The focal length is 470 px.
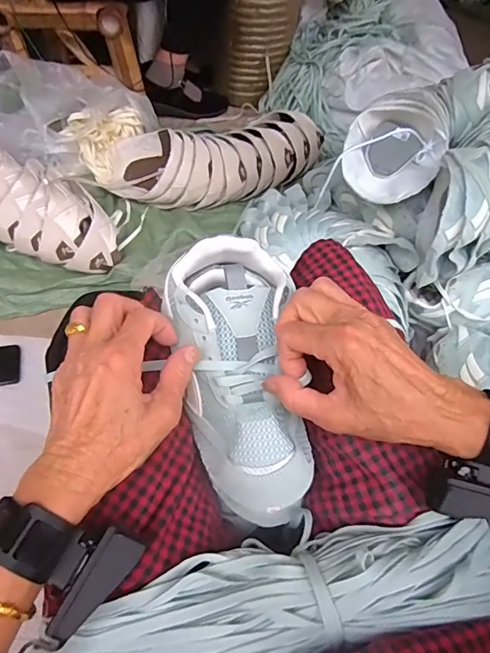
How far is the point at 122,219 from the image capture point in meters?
0.965

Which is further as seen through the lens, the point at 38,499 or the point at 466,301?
the point at 466,301

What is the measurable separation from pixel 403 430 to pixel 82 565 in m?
0.220

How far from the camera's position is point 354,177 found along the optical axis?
79.0 cm

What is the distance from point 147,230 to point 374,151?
46.6 centimetres

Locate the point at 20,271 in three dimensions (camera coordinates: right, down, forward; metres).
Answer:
(-0.444, -0.108, 0.905)

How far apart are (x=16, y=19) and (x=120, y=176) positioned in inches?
14.70

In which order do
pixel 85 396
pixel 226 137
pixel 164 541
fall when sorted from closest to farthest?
pixel 85 396, pixel 164 541, pixel 226 137

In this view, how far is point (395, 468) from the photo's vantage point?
0.369 meters

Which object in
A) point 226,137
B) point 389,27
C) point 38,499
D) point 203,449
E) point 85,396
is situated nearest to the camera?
point 38,499

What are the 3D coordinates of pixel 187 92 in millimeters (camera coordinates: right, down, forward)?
(-152, -613, 1222)

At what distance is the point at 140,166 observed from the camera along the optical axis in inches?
40.08

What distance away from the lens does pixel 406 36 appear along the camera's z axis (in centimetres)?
120.4

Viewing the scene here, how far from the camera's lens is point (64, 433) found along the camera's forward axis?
0.970ft

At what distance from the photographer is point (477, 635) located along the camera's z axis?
30.2 cm

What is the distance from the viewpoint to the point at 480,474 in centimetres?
32.5

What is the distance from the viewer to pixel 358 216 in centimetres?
89.9

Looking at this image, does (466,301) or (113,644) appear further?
(466,301)

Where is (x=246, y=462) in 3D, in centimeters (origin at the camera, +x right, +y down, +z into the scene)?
(0.0, 10.3, 35.5)

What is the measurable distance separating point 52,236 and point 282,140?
0.516 metres

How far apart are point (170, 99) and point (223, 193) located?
0.404 metres

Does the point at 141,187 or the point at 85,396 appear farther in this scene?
the point at 141,187

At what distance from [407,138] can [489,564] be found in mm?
689
